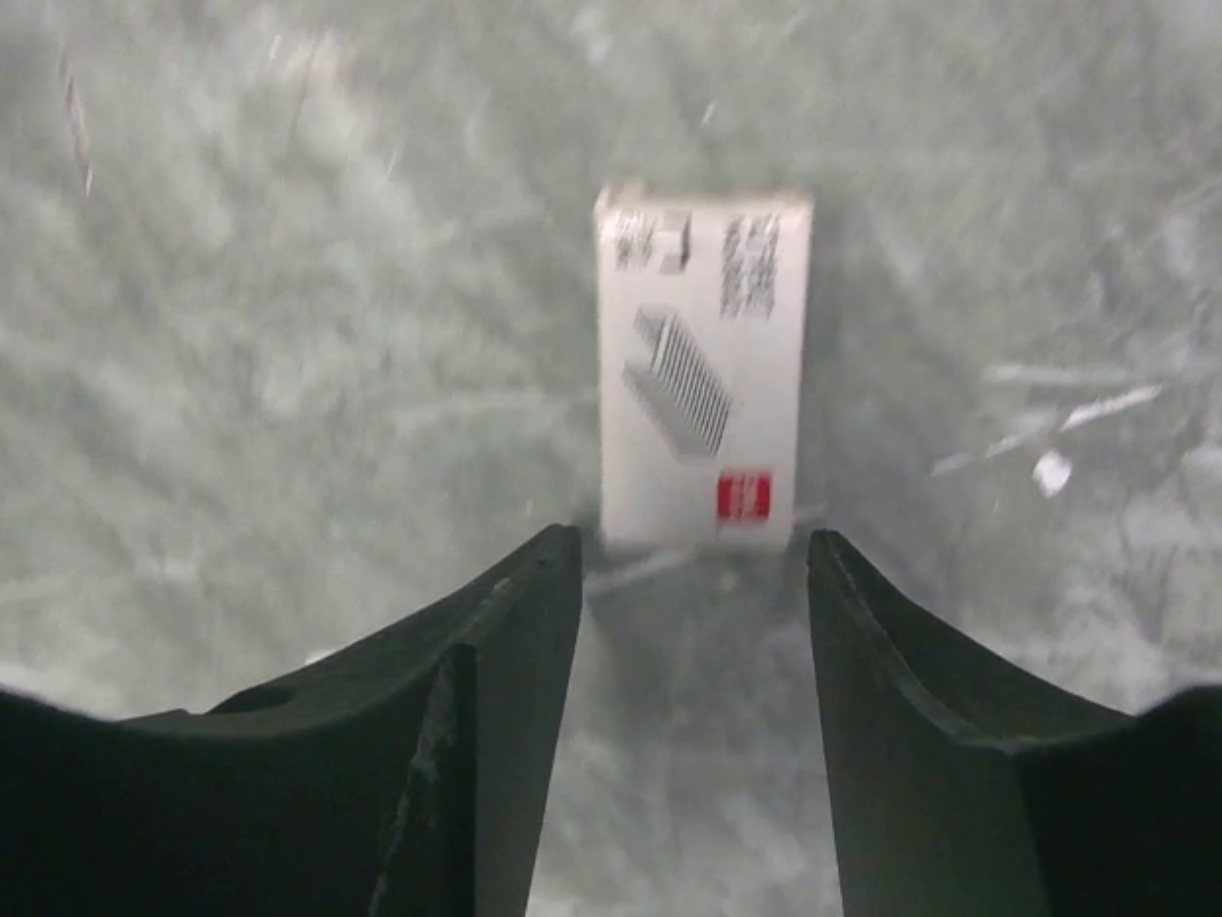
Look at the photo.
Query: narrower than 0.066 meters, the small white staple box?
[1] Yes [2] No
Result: 1
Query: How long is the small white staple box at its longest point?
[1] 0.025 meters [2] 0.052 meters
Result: 2
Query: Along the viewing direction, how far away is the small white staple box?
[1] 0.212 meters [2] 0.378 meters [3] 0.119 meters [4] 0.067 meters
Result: 3
